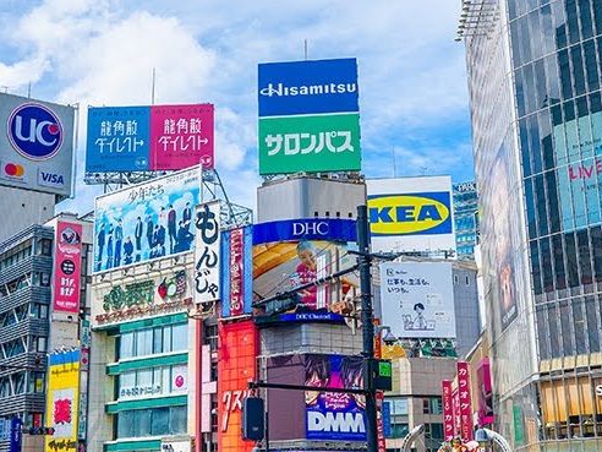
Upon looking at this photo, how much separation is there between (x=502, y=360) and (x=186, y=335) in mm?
23370

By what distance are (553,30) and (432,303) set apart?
63.6ft

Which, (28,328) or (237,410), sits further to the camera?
(28,328)

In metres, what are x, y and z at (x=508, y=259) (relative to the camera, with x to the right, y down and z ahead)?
(13.95, 2.20, 66.24)

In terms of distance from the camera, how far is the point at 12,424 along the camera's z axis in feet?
241

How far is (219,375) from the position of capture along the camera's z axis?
2415 inches

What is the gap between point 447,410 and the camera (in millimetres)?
71613

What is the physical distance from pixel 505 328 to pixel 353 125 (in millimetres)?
17863

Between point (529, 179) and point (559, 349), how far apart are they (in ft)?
35.5

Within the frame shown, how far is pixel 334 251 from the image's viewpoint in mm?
62363

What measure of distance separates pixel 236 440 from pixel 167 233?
16.2 m

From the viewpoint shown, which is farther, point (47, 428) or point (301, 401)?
point (47, 428)

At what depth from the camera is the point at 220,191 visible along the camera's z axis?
67.3 metres

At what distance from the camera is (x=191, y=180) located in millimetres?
66665

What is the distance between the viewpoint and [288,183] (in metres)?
67.9

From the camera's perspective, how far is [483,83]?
76187 millimetres

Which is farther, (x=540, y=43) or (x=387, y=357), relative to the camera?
(x=387, y=357)

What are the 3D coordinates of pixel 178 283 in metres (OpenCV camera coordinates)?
(-8.60, 4.00, 65.52)

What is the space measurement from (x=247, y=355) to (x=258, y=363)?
147cm

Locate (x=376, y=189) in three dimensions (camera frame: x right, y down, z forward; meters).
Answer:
(5.39, -2.71, 70.01)

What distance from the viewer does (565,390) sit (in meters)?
57.3
